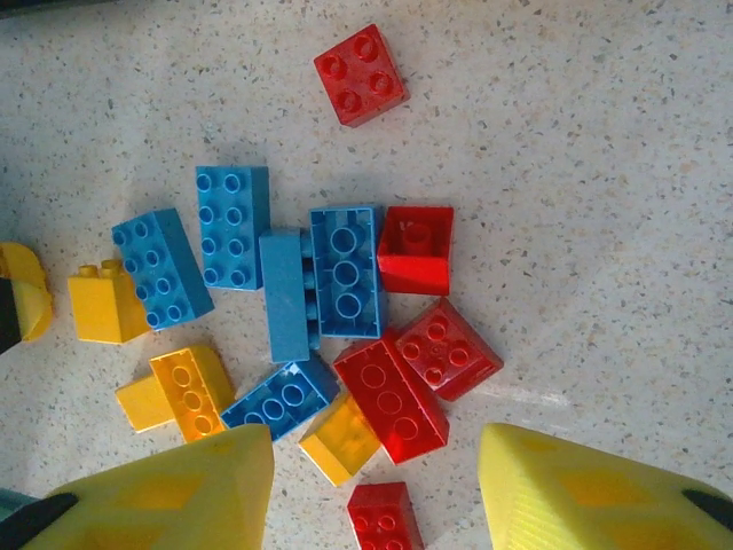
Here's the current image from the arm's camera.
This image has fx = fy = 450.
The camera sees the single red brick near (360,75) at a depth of 196 millimetres.
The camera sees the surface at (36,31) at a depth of 254 millimetres.
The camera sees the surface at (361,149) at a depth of 222 millimetres.
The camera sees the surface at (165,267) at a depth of 246 millimetres.
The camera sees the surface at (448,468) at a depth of 253 millimetres.
